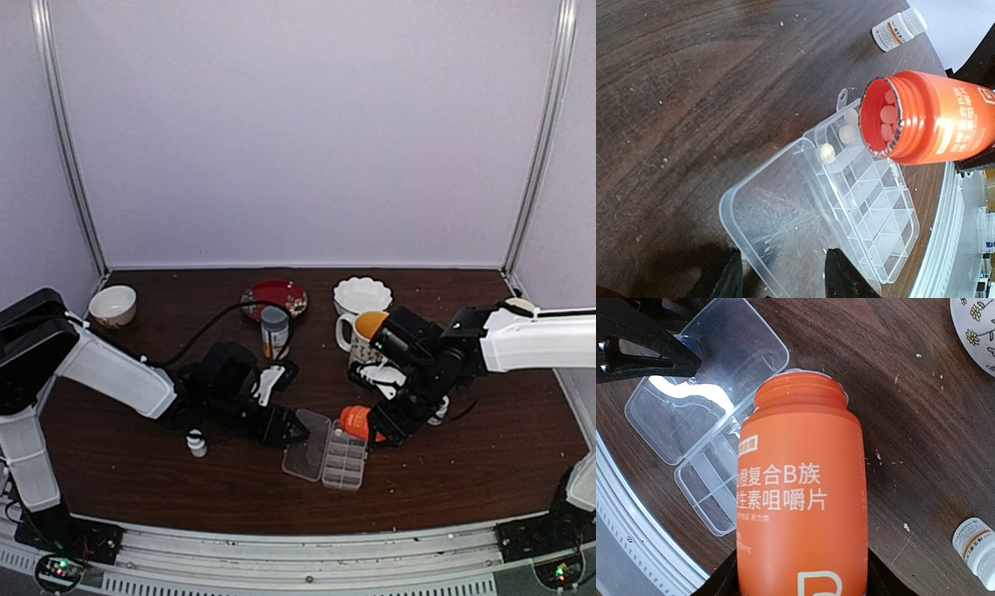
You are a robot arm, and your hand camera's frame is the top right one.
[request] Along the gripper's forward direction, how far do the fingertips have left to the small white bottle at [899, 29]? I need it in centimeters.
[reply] 17.0 centimeters more.
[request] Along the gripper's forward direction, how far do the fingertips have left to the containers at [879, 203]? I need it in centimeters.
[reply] 6.2 centimeters more.
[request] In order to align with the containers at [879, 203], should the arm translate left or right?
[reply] Should be right.
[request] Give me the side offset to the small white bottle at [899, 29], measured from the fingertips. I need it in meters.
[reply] Should be 0.120 meters right.
